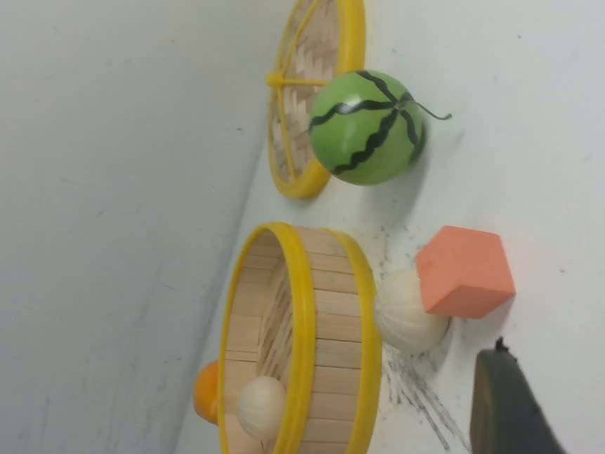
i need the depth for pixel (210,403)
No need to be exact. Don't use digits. Sixty-four centimetres
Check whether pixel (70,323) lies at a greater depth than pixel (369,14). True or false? True
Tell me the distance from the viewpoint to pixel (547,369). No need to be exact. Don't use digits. Thirty centimetres
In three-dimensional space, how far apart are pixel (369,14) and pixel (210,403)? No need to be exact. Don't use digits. Forty centimetres
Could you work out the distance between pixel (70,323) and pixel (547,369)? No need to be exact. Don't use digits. Seventy-five centimetres
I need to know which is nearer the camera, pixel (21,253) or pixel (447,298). Pixel (447,298)
